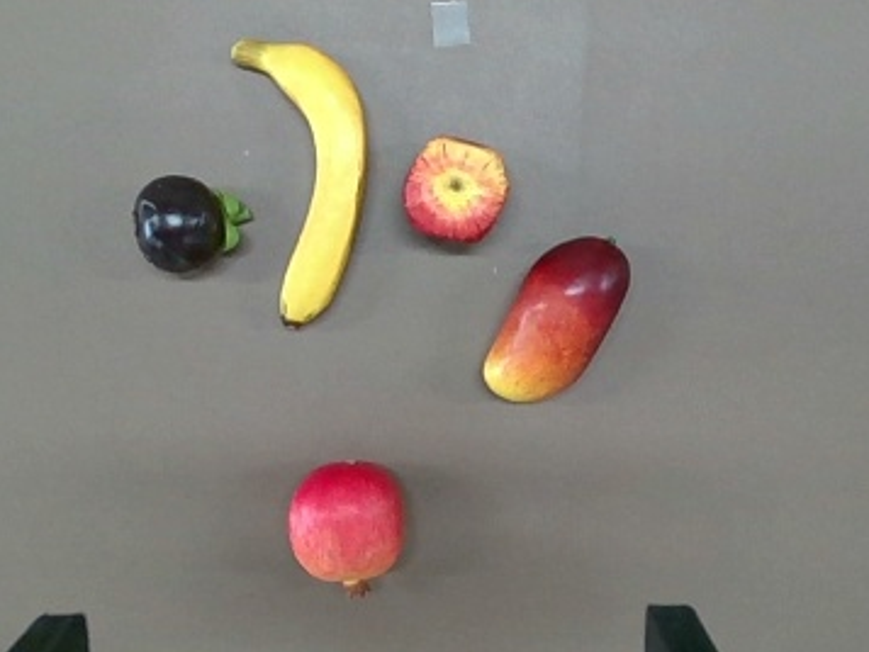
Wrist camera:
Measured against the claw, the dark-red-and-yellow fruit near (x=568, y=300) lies right.
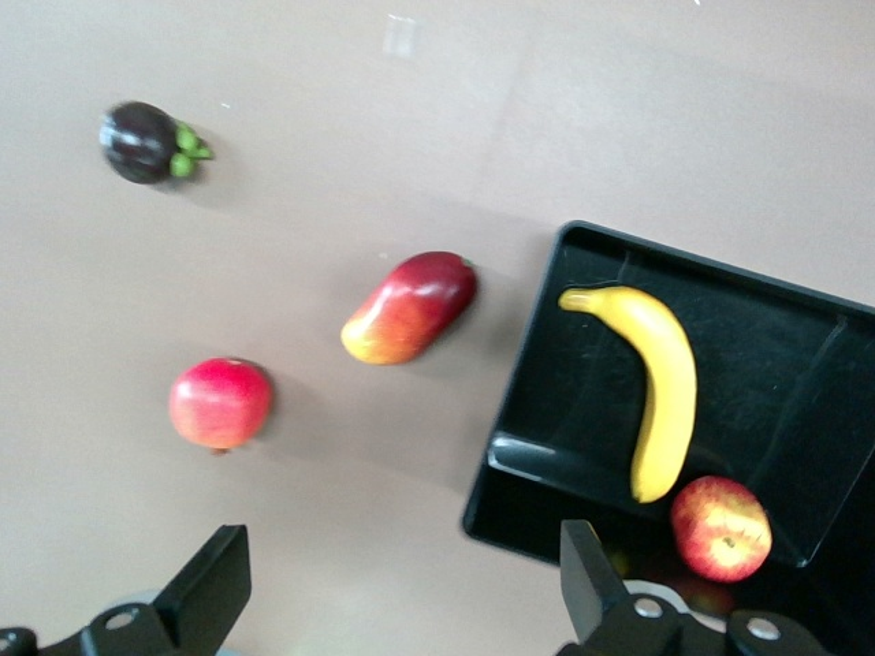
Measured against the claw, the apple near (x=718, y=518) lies right.
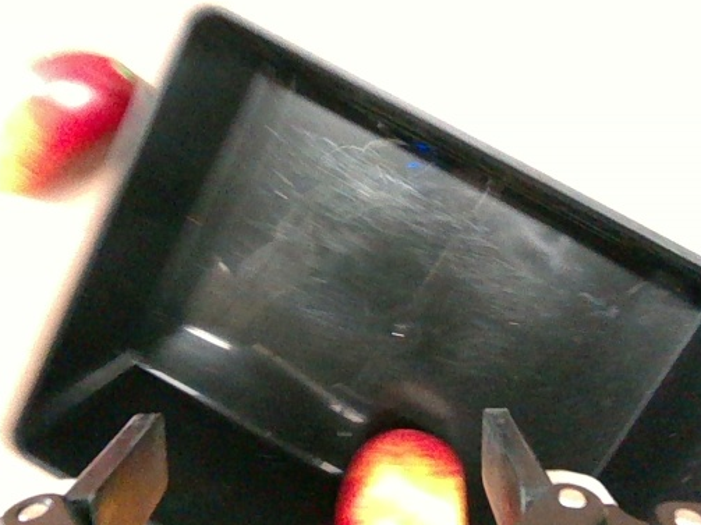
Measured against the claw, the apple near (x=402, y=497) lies right.
